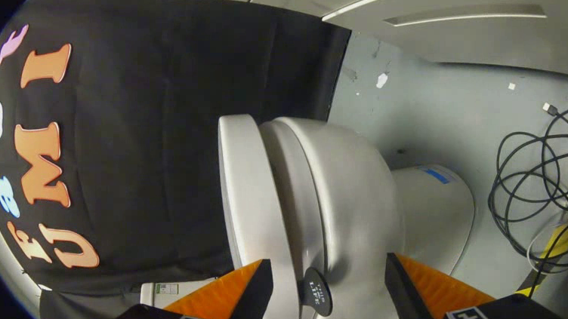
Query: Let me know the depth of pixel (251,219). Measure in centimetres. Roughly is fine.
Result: 17 centimetres
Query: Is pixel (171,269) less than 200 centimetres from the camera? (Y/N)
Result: Y
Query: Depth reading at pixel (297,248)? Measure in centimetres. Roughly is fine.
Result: 18 centimetres
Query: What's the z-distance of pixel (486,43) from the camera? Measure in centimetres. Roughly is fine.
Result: 19 centimetres
